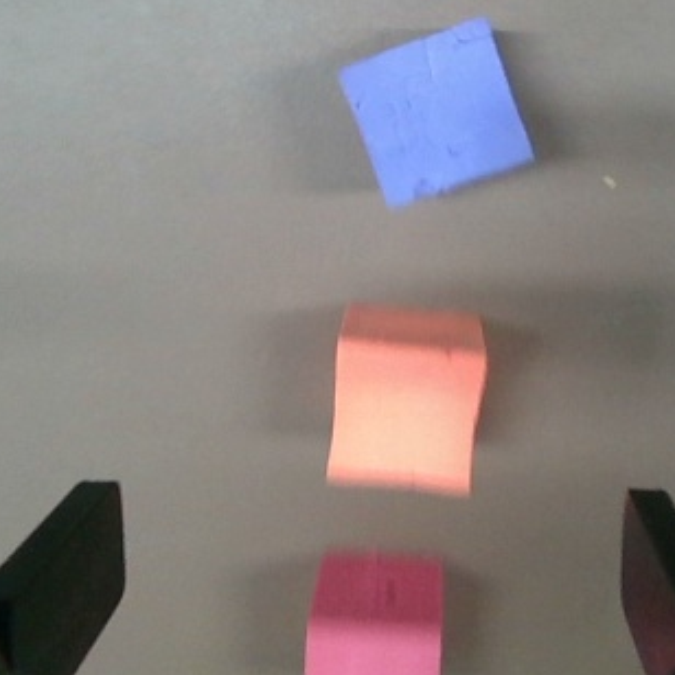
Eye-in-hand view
In this image, is the orange block narrower than 110 mm? Reply YES or NO.
=> YES
Before I do anything, I need to know how wide the purple-blue cube @ 432,97 is. A rough figure will do.
=> 60 mm
In this picture, how far from the camera is the red-pink cube @ 380,601? A rough figure will do.
=> 388 mm
Give me the depth of the purple-blue cube @ 432,97. A rough figure will do.
=> 330 mm
